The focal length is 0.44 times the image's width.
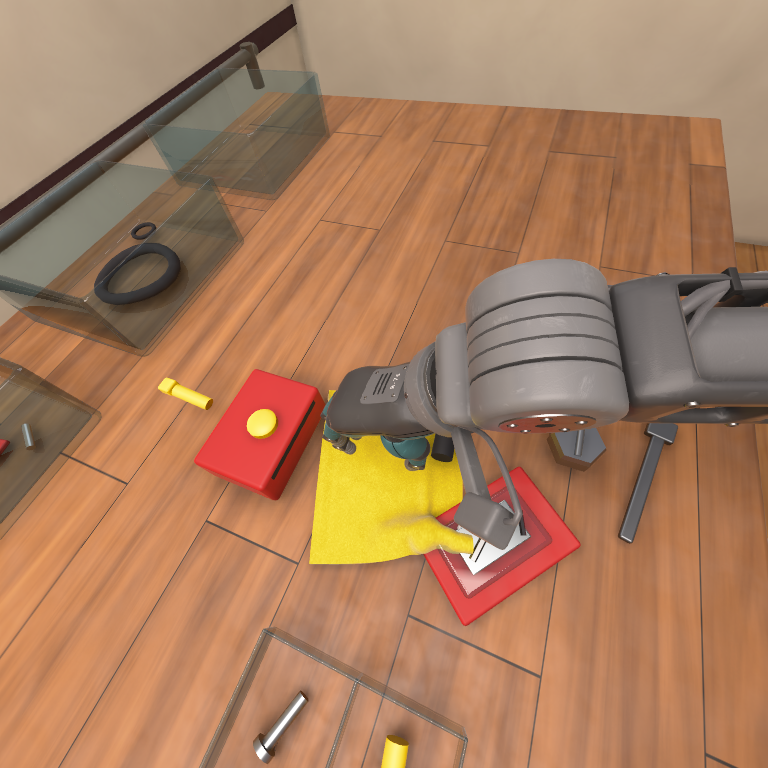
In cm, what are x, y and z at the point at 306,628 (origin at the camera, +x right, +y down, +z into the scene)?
(-8.0, 25.1, 37.0)

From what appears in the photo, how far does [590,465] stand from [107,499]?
1.934 ft

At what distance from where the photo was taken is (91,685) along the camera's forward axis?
363mm

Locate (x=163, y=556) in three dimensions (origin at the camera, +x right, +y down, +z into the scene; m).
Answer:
(-0.258, 0.201, 0.420)

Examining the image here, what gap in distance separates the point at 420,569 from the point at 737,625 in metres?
0.30

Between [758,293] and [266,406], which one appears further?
[266,406]

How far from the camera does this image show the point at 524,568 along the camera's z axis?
370 mm

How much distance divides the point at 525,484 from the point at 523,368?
30.3cm

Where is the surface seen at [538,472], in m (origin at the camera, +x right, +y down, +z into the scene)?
(0.184, 0.105, 0.427)

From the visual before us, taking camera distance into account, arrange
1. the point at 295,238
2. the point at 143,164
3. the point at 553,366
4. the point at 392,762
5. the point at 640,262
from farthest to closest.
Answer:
the point at 143,164 → the point at 295,238 → the point at 640,262 → the point at 392,762 → the point at 553,366

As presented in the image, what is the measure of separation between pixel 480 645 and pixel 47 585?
1.601 ft

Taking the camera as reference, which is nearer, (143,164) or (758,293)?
(758,293)

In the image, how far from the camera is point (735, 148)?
1.33 metres

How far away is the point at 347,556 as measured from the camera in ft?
1.30

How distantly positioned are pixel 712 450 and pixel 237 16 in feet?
6.02

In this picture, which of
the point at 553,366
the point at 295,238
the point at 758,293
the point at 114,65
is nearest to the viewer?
the point at 553,366

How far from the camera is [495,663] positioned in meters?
0.34

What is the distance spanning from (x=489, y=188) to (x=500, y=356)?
69.9cm

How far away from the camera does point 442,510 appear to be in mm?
413

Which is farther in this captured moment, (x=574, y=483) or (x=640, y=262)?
(x=640, y=262)

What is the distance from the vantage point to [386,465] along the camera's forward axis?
44.6 cm

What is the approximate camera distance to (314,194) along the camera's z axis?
77.6 cm

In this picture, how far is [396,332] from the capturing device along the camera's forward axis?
21.96 inches
